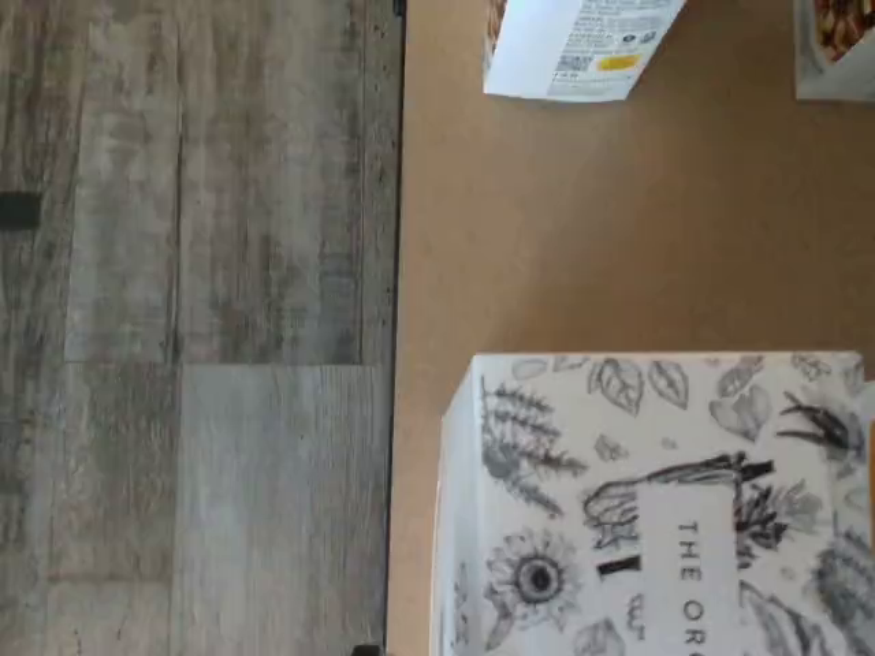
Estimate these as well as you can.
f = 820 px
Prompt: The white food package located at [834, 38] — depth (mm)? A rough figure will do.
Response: Approximately 307 millimetres.

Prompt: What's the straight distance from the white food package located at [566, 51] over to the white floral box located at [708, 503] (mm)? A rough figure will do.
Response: Approximately 205 millimetres.

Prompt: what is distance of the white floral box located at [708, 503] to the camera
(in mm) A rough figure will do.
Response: Approximately 128 millimetres.

